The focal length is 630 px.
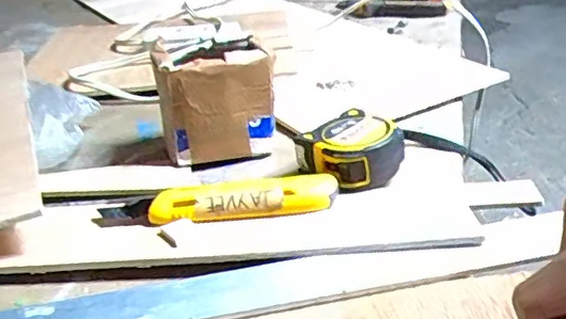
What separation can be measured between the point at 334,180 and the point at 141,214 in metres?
0.135

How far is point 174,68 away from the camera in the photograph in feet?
1.555

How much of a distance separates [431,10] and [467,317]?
0.582m

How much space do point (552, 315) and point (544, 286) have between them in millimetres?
11

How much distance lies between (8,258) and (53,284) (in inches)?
1.40

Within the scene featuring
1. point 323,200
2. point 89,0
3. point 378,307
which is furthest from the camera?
point 89,0

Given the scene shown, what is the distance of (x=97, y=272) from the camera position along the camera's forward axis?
1.278 ft

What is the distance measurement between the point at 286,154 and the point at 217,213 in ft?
0.386

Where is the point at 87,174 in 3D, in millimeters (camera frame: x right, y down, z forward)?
(-153, 12, 492)

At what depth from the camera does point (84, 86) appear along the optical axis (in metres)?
0.646

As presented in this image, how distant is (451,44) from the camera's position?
739mm

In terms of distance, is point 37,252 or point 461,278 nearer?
point 461,278

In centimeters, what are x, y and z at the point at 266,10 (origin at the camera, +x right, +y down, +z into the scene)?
(-2.4, -21.6, 91.0)

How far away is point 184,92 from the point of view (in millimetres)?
477

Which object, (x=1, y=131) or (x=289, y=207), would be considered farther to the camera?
(x=1, y=131)

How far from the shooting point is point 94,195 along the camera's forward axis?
472 mm

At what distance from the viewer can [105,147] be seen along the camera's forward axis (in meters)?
0.547

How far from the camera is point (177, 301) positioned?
1.176ft

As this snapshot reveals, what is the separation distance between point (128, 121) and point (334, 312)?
1.106ft

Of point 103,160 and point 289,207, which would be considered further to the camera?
point 103,160

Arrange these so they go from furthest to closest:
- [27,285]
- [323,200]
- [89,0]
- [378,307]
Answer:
[89,0] → [323,200] → [27,285] → [378,307]

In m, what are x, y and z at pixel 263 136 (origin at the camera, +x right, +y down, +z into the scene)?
(-0.016, -0.019, 0.511)

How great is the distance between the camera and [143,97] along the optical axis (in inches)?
25.36
